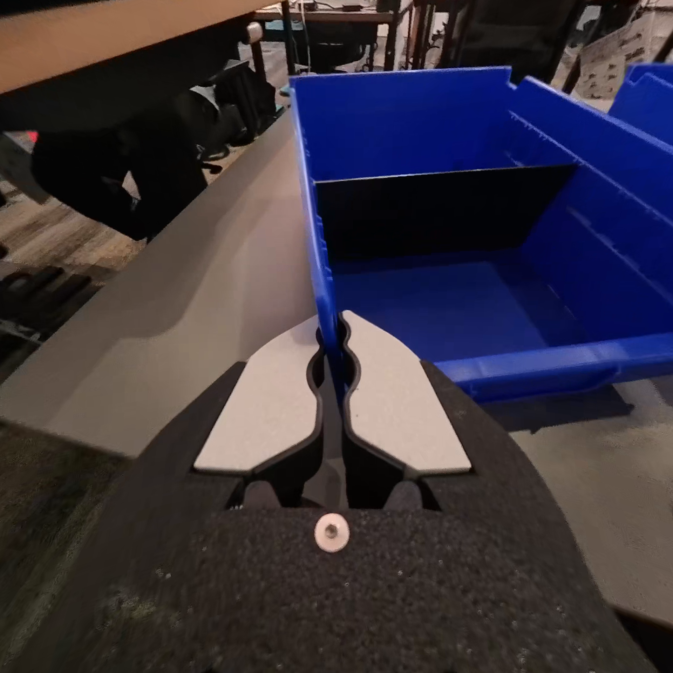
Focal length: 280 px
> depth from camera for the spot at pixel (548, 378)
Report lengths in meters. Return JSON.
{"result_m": 0.138}
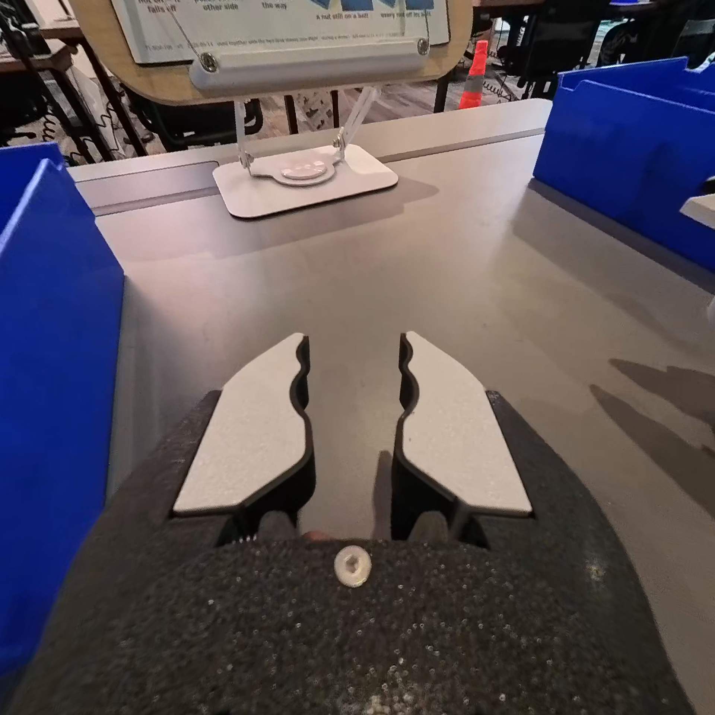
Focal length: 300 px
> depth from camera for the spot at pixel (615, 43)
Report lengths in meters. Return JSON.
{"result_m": 2.506}
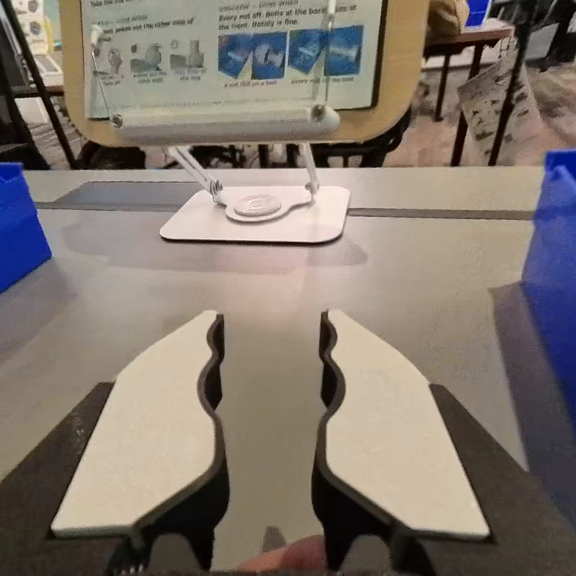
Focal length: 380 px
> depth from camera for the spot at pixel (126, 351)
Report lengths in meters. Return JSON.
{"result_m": 0.300}
